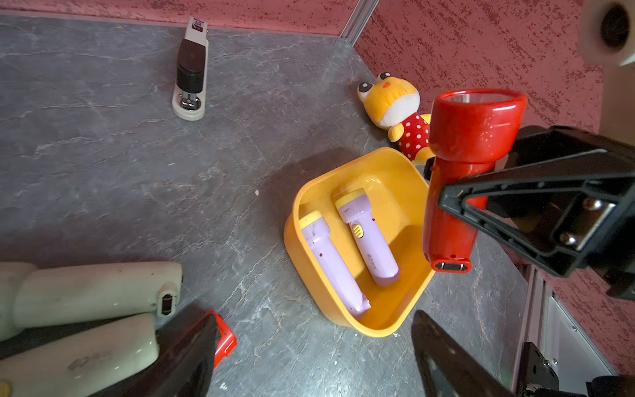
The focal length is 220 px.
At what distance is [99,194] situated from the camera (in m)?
0.207

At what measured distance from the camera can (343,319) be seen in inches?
8.14

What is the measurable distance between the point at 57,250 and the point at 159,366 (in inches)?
7.69

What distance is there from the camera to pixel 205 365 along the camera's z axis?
0.084 metres

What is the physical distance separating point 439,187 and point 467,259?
0.187 feet

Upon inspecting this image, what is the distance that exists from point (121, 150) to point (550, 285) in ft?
2.783

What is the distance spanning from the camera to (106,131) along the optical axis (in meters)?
0.232

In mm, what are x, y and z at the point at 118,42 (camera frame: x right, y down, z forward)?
(-250, -184, 283)

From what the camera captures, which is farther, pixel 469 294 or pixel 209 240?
pixel 469 294

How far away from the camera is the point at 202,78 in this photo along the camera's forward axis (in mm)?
255

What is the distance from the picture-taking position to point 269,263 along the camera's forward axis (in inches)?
9.92

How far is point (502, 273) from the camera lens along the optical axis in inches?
18.30

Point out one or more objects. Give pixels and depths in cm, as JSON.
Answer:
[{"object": "red flashlight", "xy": [470, 137], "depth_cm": 12.6}, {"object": "orange tub", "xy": [346, 169], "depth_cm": 28.7}]

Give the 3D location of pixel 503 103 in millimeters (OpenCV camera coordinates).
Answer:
(99, -46, 117)

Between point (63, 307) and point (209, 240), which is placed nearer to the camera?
point (63, 307)

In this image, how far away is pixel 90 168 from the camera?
21.2cm
